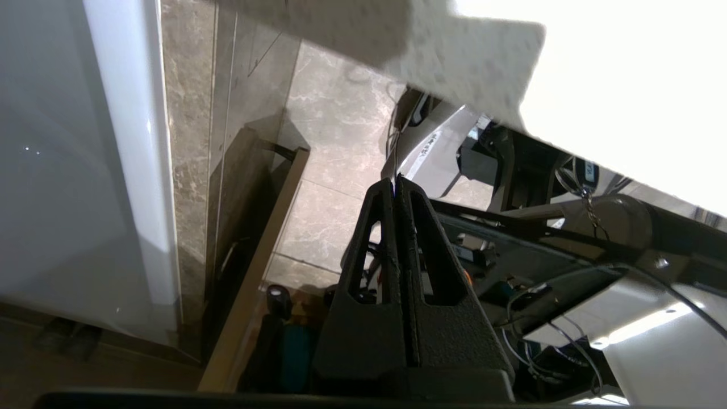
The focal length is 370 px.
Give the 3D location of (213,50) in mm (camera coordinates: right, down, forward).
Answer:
(-178, -187, 432)

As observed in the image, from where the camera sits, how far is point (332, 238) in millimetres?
1750

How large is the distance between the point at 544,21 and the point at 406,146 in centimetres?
81.4

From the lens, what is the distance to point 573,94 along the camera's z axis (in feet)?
0.482

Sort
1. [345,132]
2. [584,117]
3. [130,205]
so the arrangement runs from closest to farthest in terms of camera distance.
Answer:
[584,117] → [130,205] → [345,132]

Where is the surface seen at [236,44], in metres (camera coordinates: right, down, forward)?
(-0.174, -0.225, 0.500)

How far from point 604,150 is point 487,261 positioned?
198mm

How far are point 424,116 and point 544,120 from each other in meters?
0.773

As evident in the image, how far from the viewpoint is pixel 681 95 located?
0.140 meters

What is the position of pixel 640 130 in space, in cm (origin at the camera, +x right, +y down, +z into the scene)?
(11.5, -3.3, 15.2)

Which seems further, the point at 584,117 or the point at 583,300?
the point at 583,300

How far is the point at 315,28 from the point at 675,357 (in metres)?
0.445

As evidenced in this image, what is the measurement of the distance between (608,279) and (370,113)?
0.942 meters

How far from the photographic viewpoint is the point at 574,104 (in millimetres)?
149

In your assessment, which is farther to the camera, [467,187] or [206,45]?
[467,187]

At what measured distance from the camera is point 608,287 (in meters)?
0.344

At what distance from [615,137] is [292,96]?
111.8 cm

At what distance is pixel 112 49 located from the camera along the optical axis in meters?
0.415

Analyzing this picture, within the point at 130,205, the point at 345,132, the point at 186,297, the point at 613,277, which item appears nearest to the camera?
the point at 613,277

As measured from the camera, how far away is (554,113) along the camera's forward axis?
0.153 metres

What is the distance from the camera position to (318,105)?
46.65 inches

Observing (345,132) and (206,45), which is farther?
(345,132)

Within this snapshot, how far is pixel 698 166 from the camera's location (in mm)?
159
